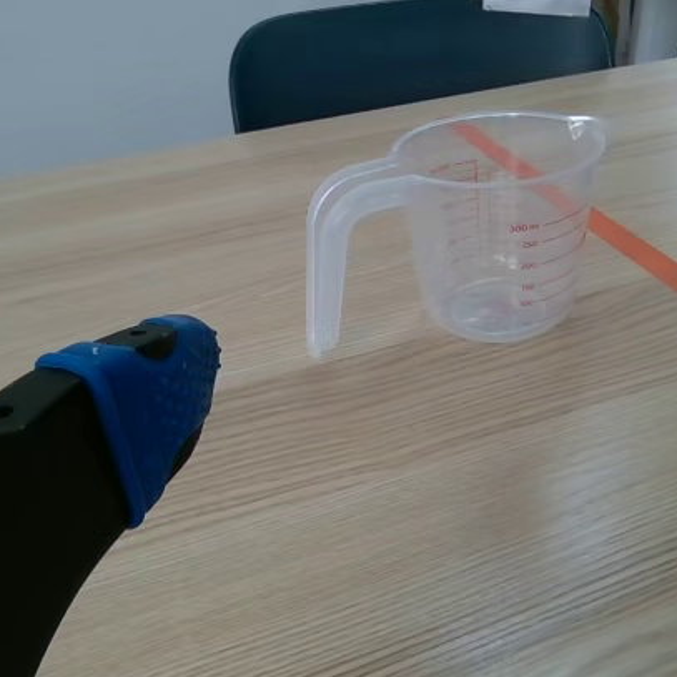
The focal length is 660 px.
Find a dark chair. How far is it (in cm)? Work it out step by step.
Position in the image: (413, 49)
Endpoints: (230, 79), (599, 15)
Size in pixels = sqrt((599 - 230)^2 + (79 - 15)^2) = 375 px
Physical size: about 42.8 cm
Depth = focal length * physical size / size in pixels = 660 * 42.8 / 375 = 75.3 cm
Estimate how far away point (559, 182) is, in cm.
26.0
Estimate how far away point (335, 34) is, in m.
0.726
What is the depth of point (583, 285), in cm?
35.6
